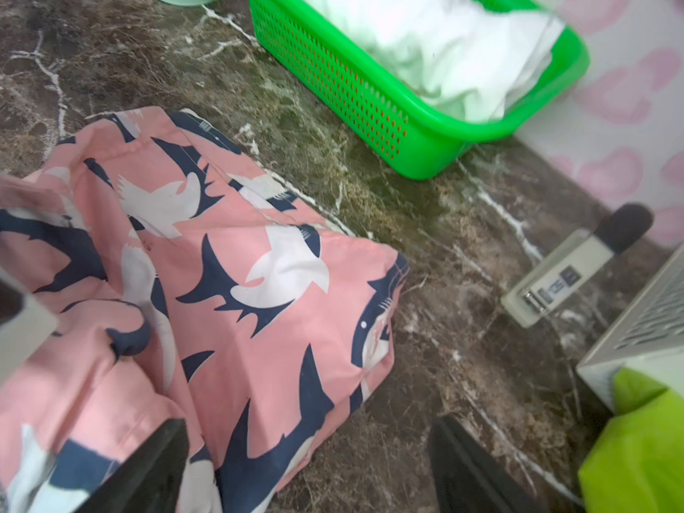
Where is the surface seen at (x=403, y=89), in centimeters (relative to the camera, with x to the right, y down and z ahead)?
(4.8, -12.7, 26.0)

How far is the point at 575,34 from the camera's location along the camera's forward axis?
37.1 centimetres

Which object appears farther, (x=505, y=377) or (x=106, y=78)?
(x=106, y=78)

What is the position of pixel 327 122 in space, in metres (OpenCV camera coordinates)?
(-0.020, -0.149, 0.369)

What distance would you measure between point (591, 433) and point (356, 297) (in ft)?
0.72

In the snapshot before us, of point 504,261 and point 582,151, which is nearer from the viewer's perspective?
point 504,261

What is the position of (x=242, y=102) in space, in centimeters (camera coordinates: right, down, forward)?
(-11.9, -16.9, 35.2)

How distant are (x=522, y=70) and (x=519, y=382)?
9.12 inches

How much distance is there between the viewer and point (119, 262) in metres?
0.20

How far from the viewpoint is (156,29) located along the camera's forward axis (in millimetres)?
377

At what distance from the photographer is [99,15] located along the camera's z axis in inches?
14.37

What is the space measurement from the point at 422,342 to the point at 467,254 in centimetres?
10.6

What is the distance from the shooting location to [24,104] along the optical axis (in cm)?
27.9

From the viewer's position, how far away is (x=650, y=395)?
244 mm

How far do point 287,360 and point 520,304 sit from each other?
0.717ft

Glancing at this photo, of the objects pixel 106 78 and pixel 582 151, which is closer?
pixel 106 78

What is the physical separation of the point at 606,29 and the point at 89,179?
1.756ft

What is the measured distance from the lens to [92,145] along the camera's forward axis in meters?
0.25

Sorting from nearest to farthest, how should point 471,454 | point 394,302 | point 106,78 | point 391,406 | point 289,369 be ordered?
point 471,454, point 289,369, point 391,406, point 394,302, point 106,78

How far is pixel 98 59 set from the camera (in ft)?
1.08

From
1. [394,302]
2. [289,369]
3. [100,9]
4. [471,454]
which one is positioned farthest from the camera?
[100,9]

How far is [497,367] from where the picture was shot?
10.98 inches

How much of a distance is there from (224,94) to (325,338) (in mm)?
294
